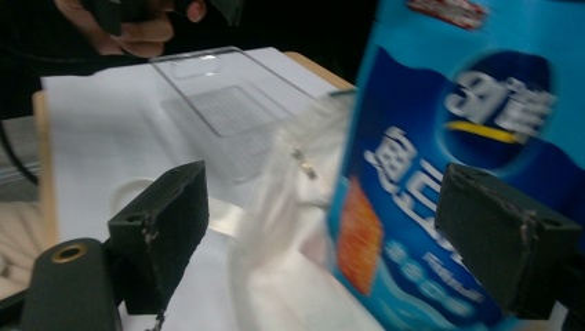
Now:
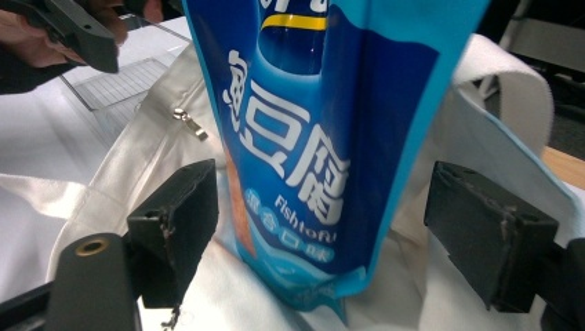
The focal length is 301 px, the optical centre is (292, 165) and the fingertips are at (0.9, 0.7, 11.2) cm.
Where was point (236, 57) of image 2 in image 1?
[396, 132]
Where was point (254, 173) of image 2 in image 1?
[404, 229]
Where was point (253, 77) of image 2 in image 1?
[424, 157]
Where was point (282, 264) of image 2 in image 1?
[406, 307]
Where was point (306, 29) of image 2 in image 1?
[496, 140]
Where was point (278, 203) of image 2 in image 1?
[426, 258]
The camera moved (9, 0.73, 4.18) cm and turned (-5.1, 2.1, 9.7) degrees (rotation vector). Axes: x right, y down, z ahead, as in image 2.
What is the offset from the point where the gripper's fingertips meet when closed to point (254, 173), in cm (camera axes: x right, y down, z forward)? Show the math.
In image 1: (404, 229)
Lens distortion: small
Without the rotation = (404, 229) rotated by (5.1, -2.1, -9.7) degrees = (397, 183)
Parallax in x = 397 - 254 = 143 px
Pixels from centre = 397 - 292 = 105 px
Depth = (focal length * move right - pixels from centre * move ahead) / parallax = (301 * 9 - 105 * 4.18) / 143 = (2709 - 438.9) / 143 = 2270.1 / 143 = 15.9 cm
Right of the camera = (x - centre x) * depth / focal length = (254 - 292) * 15.9 / 301 = -2.0 cm
Down from the camera = (y - centre y) * depth / focal length = (173 - 165) * 15.9 / 301 = 0.4 cm
From the fingertips = (right, down, depth) - fingertips = (-2.0, 0.4, 15.9) - (0.9, 0.7, 11.2) = (-2.9, -0.3, 4.7) cm
Between the fingers? no
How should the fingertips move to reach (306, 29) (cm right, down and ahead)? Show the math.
In image 1: (496, 140)
Lens distortion: small
Without the rotation = (496, 140) rotated by (5.1, -2.1, -9.7) degrees = (474, 81)
Parallax in x = 474 - 306 = 168 px
Pixels from centre = 474 - 292 = 182 px
Depth = (focal length * move right - pixels from centre * move ahead) / parallax = (301 * 9 - 182 * 4.18) / 168 = (2709 - 760.76) / 168 = 1948.24 / 168 = 11.6 cm
Right of the camera = (x - centre x) * depth / focal length = (306 - 292) * 11.6 / 301 = 0.5 cm
Down from the camera = (y - centre y) * depth / focal length = (29 - 165) * 11.6 / 301 = -5.2 cm
From the fingertips = (right, down, depth) - fingertips = (0.5, -5.2, 11.6) - (0.9, 0.7, 11.2) = (-0.4, -5.9, 0.4) cm
Between the fingers? no
